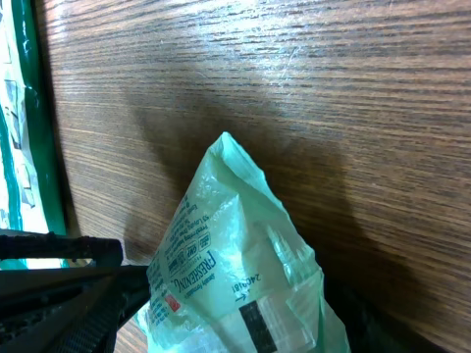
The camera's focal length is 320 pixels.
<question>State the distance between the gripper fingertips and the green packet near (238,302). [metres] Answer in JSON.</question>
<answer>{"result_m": 0.019}</answer>
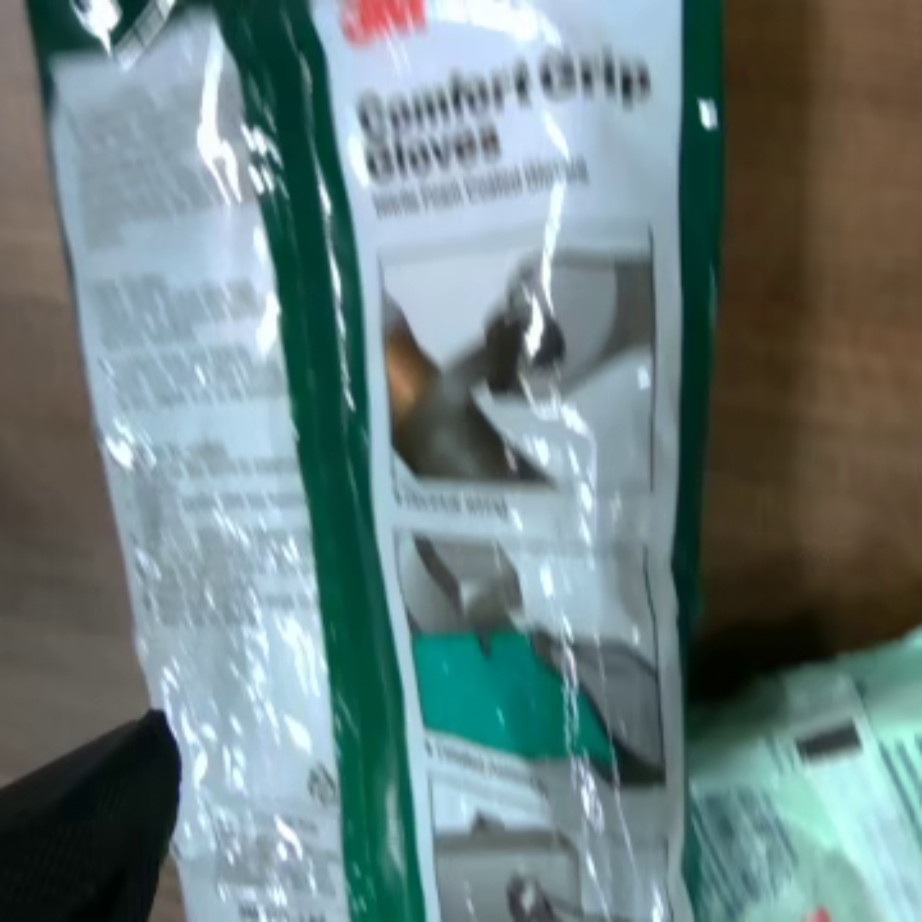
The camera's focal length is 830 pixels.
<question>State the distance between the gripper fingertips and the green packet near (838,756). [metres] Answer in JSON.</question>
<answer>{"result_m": 0.067}</answer>
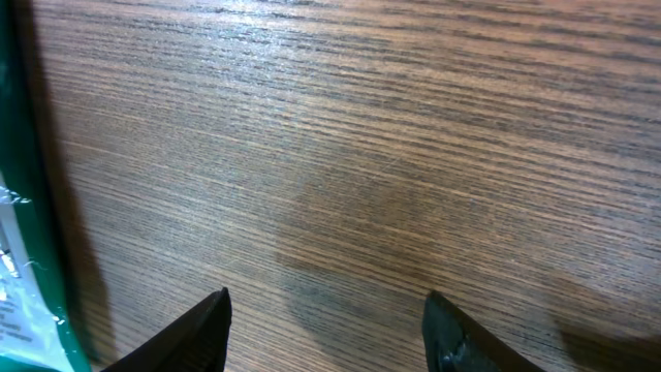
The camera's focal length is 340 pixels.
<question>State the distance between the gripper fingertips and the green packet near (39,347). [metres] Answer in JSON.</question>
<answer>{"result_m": 0.155}</answer>
